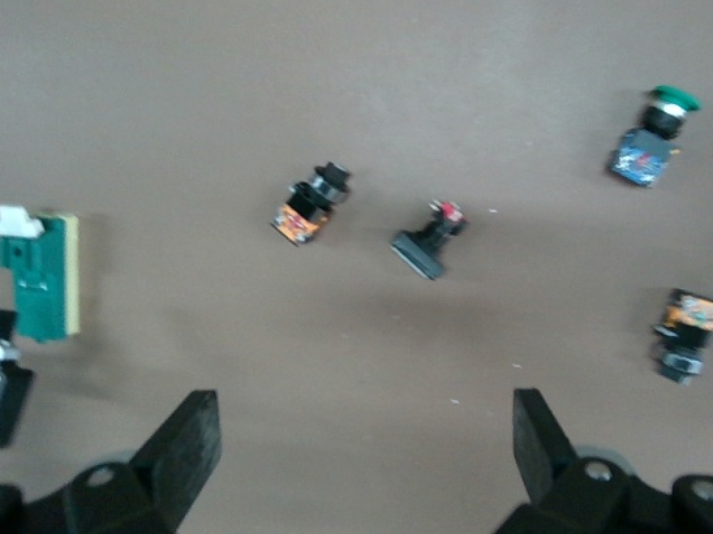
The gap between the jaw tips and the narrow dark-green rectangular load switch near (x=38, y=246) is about 432 mm.
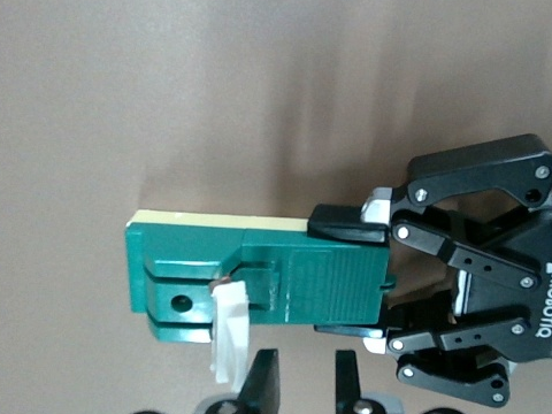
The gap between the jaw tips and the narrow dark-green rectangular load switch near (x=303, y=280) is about 51 mm.
